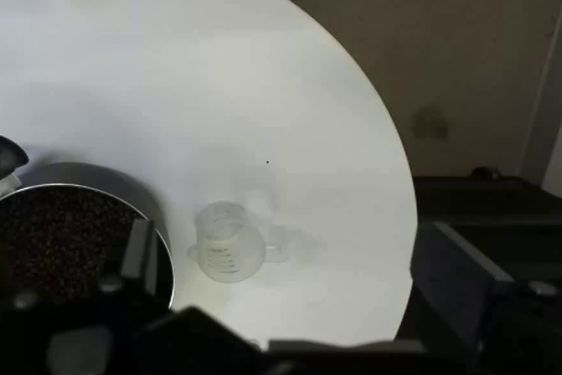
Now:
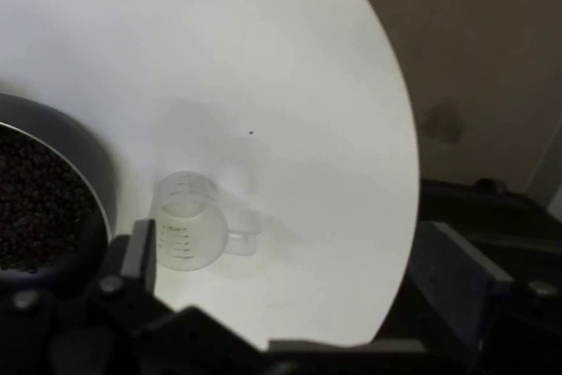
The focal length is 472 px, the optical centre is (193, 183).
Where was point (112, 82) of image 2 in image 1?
[151, 139]
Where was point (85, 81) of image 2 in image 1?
[129, 142]
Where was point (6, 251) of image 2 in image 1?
[79, 291]
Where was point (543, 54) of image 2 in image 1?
[507, 49]
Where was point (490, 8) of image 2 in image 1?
[451, 16]
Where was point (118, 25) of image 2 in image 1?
[151, 94]
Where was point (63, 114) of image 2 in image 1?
[115, 170]
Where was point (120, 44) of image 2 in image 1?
[154, 108]
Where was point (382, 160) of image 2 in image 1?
[378, 167]
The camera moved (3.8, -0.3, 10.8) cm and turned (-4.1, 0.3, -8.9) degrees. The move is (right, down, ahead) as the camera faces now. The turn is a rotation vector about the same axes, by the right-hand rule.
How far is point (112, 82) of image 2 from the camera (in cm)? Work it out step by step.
Same point in image 1: (151, 139)
Lens distortion: small
Corrected for the turn = (151, 139) rotated by (4.1, -0.3, 8.9) degrees = (158, 98)
Parallax in x = 158 - 112 = 46 px
Pixels from centre = 158 - 193 = -35 px
Depth = (focal length * move right - pixels from centre * move ahead) / parallax = (472 * 3.8 - (-35) * 10.8) / 46 = (1793.6 - (-378)) / 46 = 2171.6 / 46 = 47.2 cm
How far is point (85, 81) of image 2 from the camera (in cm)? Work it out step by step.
Same point in image 1: (129, 142)
Lens distortion: small
Corrected for the turn = (129, 142) rotated by (4.1, -0.3, 8.9) degrees = (136, 98)
Parallax in x = 136 - 85 = 51 px
Pixels from centre = 136 - 193 = -57 px
Depth = (focal length * move right - pixels from centre * move ahead) / parallax = (472 * 3.8 - (-57) * 10.8) / 51 = (1793.6 - (-615.6)) / 51 = 2409.2 / 51 = 47.2 cm
